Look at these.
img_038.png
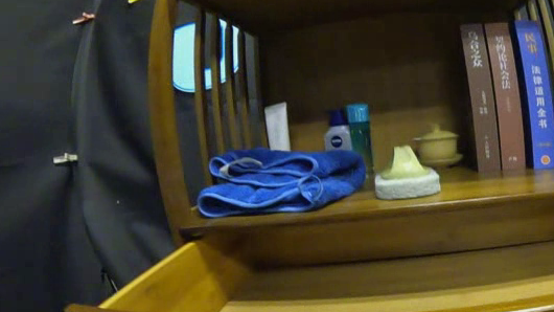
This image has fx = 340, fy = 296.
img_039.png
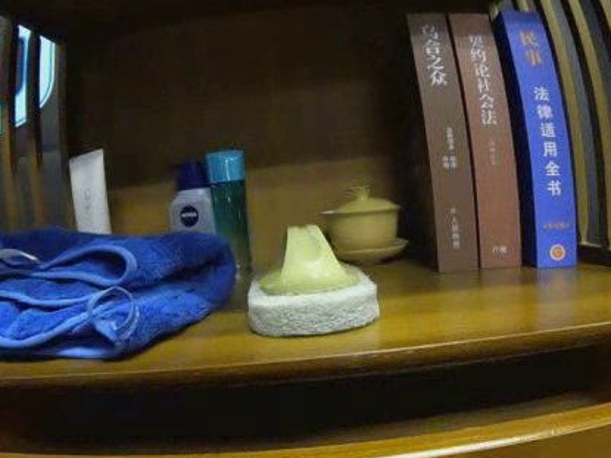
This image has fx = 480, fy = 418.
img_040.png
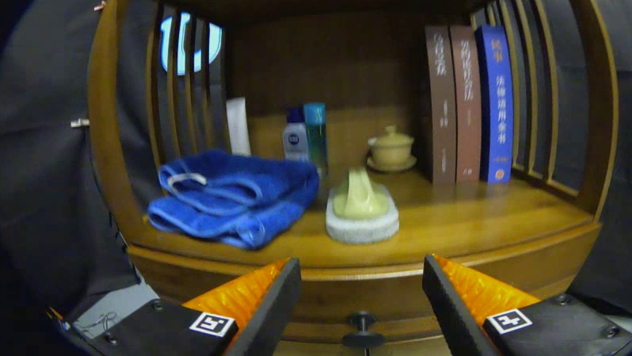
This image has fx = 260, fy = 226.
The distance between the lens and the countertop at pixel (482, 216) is 0.233 metres.
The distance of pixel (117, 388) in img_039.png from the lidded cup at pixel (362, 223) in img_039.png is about 0.306 metres.
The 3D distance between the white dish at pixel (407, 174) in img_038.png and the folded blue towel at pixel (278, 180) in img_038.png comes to 0.149 metres.
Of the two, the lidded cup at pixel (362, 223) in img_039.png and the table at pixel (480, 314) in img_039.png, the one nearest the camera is the table.
